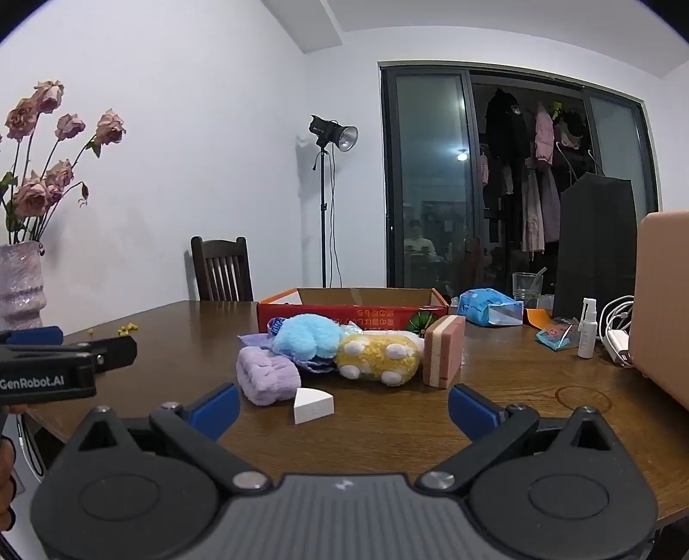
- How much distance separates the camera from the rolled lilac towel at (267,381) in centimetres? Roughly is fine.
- 32 centimeters
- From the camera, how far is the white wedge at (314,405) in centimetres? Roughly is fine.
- 30 centimeters
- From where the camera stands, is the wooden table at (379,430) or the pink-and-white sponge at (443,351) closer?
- the wooden table
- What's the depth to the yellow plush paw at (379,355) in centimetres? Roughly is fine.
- 36 centimeters
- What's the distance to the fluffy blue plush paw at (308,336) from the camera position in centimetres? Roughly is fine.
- 39 centimeters
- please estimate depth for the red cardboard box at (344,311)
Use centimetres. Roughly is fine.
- 51 centimeters
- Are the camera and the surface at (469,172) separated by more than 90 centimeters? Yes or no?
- yes
